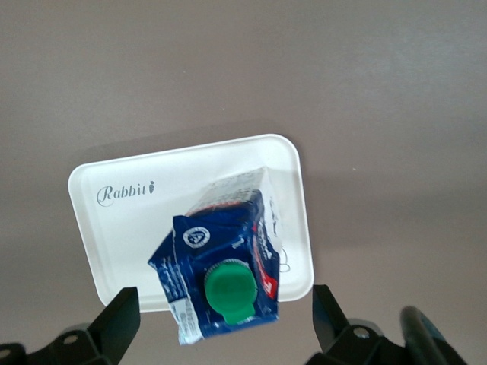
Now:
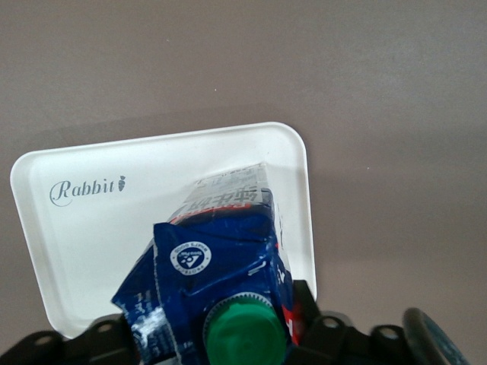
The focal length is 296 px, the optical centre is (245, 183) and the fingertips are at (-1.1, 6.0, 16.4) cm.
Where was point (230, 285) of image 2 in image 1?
[221, 254]
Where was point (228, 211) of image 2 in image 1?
[223, 206]
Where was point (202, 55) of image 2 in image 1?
[212, 82]
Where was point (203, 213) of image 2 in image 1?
[207, 208]
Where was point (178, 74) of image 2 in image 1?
[193, 98]
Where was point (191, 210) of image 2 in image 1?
[200, 206]
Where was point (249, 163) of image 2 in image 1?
[252, 167]
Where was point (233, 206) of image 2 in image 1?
[228, 203]
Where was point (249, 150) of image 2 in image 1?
[253, 158]
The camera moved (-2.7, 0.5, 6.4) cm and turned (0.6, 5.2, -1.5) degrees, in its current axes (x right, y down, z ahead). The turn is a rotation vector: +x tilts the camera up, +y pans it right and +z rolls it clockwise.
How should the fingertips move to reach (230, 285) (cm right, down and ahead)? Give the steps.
Match in image 1: (221, 254)
Lens distortion: small
Corrected for the turn = (221, 254) rotated by (-0.6, -5.2, 1.5) degrees = (192, 257)
Disparity in x = 192 - 230 = -38 px
Pixels from centre = 192 - 245 = -53 px
Depth = (focal length * move right - pixels from centre * move ahead) / disparity = (296 * (-2.7) - (-53) * 6.4) / (-38) = (-799.2 - (-339.2)) / (-38) = -460 / (-38) = 12.1 cm
Right of the camera = (x - centre x) * depth / focal length = (230 - 245) * 12.1 / 296 = -0.6 cm
Down from the camera = (y - centre y) * depth / focal length = (285 - 183) * 12.1 / 296 = 4.2 cm
From the fingertips = (right, down, depth) - fingertips = (-0.6, 4.2, 12.1) - (-1.1, 6.0, 16.4) = (0.5, -1.8, -4.3) cm
Would closing now pinch that exact spot? no
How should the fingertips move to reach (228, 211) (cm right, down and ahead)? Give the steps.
Match in image 1: (223, 206)
Lens distortion: small
Corrected for the turn = (223, 206) rotated by (-0.6, -5.2, 1.5) degrees = (195, 208)
Disparity in x = 195 - 228 = -33 px
Pixels from centre = 195 - 245 = -50 px
Depth = (focal length * move right - pixels from centre * move ahead) / disparity = (296 * (-2.7) - (-50) * 6.4) / (-33) = (-799.2 - (-320)) / (-33) = -479.2 / (-33) = 14.5 cm
Right of the camera = (x - centre x) * depth / focal length = (228 - 245) * 14.5 / 296 = -0.8 cm
Down from the camera = (y - centre y) * depth / focal length = (211 - 183) * 14.5 / 296 = 1.4 cm
From the fingertips = (right, down, depth) - fingertips = (-0.8, 1.4, 14.5) - (-1.1, 6.0, 16.4) = (0.3, -4.6, -1.9) cm
Would closing now pinch that exact spot? no
